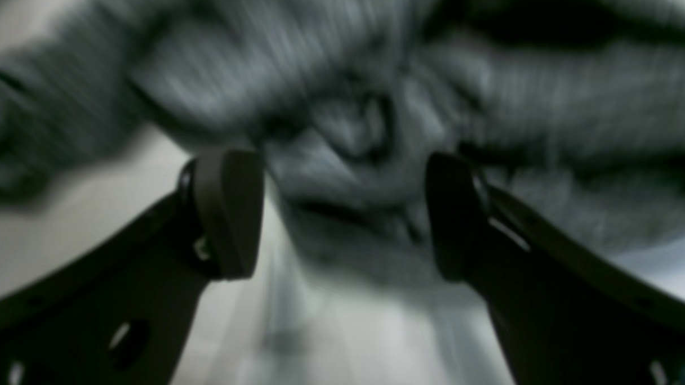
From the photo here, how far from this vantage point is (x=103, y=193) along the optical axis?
15.9cm

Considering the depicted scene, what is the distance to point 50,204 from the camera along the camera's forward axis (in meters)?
0.161

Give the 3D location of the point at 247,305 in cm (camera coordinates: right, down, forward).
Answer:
(-4.3, 5.1, 14.0)

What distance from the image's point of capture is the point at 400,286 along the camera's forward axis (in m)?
0.134

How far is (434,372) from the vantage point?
5.00 inches

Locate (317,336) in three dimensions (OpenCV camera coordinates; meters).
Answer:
(-0.011, 0.063, 0.135)

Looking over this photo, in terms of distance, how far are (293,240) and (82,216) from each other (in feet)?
0.369

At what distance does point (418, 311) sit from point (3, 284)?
0.686ft

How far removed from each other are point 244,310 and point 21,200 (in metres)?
0.138

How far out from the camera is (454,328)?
5.05 inches

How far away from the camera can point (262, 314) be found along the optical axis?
0.139m

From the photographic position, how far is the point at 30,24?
182mm

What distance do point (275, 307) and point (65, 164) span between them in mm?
136

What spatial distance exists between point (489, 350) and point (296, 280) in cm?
8.6

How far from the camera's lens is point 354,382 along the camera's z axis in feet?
0.428

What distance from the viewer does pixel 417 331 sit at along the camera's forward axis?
13.0cm

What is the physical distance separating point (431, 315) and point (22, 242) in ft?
0.685

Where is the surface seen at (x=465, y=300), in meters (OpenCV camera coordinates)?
(0.052, 0.046, 0.129)
